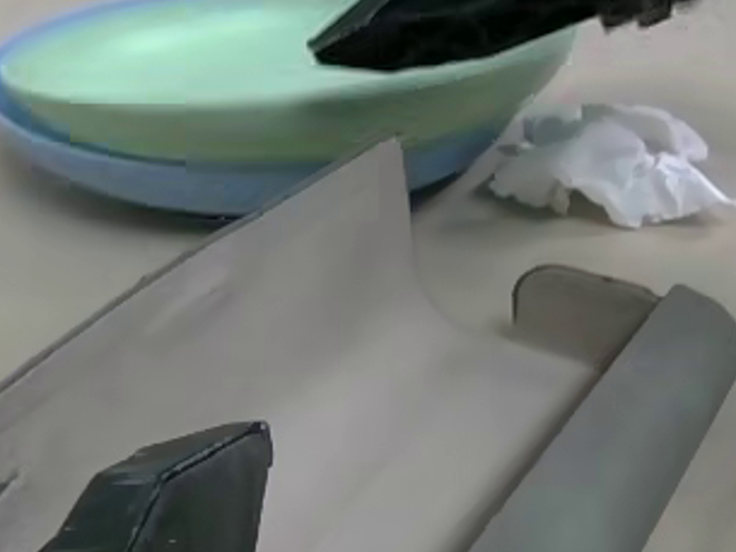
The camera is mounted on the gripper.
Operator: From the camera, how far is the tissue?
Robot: about 11.8 inches
